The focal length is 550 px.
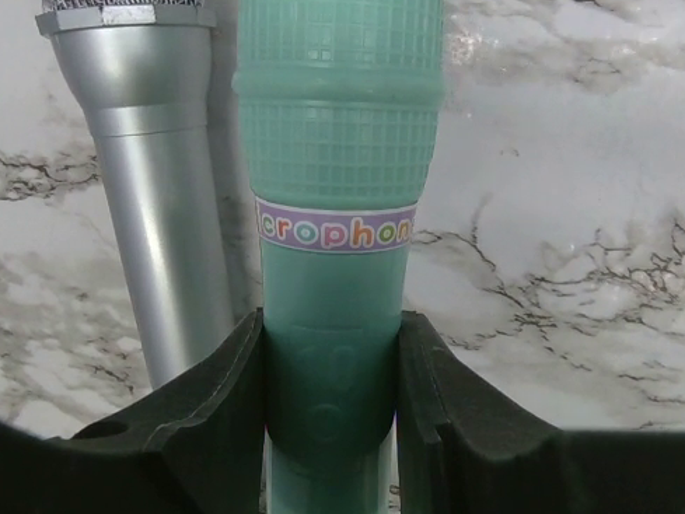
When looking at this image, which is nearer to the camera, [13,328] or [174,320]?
[174,320]

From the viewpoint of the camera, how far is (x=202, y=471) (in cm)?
7.4

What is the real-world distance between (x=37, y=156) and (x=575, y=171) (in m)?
0.198

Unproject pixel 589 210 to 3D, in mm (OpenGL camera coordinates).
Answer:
(83, 15, -180)

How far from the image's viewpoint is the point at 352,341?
11.8cm

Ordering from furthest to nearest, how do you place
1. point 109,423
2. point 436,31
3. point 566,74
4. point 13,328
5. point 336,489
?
point 13,328
point 566,74
point 336,489
point 436,31
point 109,423

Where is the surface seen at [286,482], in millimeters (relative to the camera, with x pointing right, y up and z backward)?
(-13, -55, -133)

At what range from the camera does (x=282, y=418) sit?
127mm

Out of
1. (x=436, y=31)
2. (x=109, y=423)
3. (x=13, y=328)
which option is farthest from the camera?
(x=13, y=328)

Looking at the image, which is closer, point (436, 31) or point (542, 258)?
point (436, 31)

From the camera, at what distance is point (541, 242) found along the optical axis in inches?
7.32

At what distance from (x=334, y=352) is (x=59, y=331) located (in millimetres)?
166

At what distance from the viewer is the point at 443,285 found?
0.197 metres

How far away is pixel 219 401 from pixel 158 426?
12 mm

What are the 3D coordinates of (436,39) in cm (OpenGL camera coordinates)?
(1.8, 4.1, -10.4)

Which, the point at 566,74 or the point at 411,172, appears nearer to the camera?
the point at 411,172

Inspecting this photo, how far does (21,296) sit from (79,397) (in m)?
0.050

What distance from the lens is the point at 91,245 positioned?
22.0 centimetres

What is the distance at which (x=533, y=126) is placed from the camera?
0.176 m

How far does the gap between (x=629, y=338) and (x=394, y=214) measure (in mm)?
125

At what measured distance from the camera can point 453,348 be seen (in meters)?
0.203

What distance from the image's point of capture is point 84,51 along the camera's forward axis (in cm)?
15.1

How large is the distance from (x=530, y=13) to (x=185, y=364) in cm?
16.1
